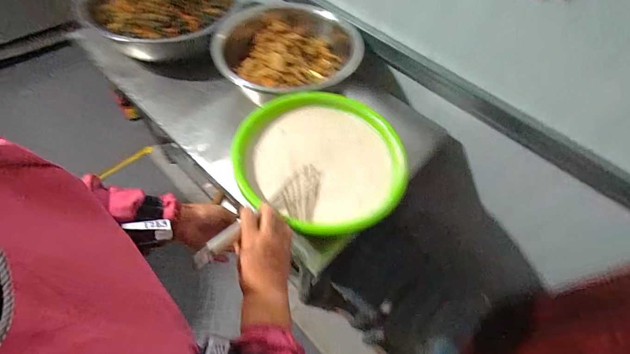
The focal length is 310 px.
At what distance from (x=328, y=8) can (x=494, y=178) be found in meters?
0.742

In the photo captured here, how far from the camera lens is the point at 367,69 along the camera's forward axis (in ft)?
3.233

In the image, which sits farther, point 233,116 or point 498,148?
point 233,116

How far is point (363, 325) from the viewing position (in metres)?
1.225

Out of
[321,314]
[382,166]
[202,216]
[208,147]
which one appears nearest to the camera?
[202,216]

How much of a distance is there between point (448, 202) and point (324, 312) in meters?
0.671

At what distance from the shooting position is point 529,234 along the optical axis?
0.909 m

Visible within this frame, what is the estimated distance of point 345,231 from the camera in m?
0.580

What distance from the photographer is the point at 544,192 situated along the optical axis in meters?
0.833

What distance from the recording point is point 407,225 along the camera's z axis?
1077mm

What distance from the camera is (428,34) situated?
1.129 metres

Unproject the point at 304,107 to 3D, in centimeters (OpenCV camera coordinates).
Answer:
(-2.7, -17.3, 76.3)

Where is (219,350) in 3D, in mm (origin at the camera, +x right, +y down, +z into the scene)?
(-107, 195, 345)

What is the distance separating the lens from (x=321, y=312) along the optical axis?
127.0 cm

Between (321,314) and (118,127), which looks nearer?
(321,314)

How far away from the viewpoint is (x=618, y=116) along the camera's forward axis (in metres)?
0.702

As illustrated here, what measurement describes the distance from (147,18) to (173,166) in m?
0.781

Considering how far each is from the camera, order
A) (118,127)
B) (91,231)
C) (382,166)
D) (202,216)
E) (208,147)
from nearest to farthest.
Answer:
(91,231) < (202,216) < (382,166) < (208,147) < (118,127)

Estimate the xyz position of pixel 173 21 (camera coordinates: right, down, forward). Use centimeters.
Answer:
(-42.5, -46.9, 92.7)

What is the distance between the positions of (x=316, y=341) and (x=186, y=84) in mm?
1056

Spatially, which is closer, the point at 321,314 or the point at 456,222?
the point at 456,222

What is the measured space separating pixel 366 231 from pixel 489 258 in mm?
409

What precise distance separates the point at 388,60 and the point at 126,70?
804 mm
